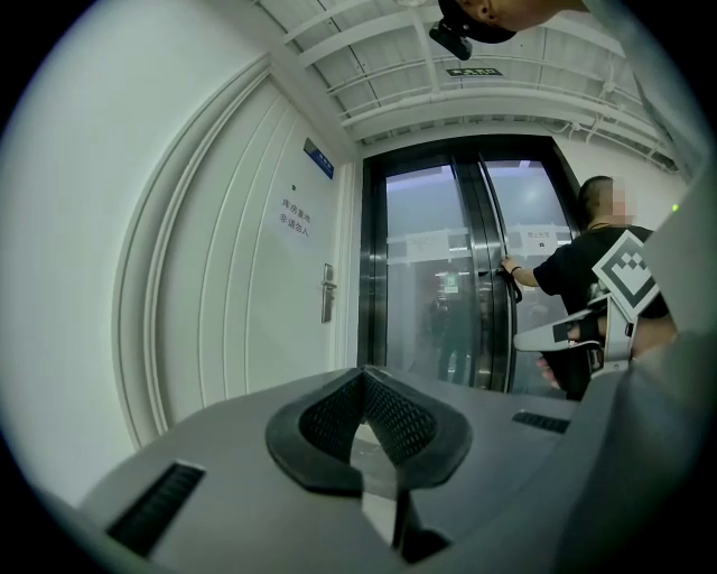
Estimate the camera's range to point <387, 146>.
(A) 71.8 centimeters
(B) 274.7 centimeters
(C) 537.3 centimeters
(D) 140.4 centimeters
(D) 140.4 centimeters
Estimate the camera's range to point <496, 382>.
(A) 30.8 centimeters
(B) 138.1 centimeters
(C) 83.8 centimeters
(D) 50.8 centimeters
(C) 83.8 centimeters
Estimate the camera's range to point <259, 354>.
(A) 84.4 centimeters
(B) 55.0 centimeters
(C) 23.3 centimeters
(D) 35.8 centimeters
(B) 55.0 centimeters
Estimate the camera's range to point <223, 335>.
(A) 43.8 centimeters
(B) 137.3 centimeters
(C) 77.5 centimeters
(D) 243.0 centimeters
(A) 43.8 centimeters
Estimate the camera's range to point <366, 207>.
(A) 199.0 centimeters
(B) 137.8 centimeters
(B) 137.8 centimeters
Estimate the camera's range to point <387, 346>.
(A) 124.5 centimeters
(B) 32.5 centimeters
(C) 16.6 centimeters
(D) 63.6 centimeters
(A) 124.5 centimeters
